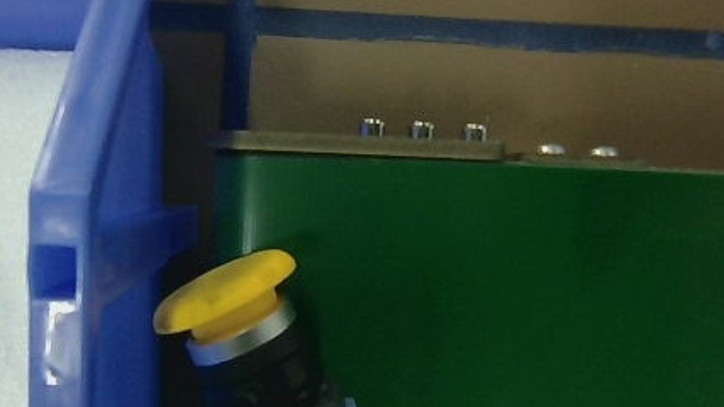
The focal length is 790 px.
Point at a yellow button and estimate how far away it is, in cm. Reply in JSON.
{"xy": [221, 304], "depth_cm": 20.6}
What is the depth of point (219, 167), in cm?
22.0
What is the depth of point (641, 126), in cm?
27.8
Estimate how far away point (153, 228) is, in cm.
21.8
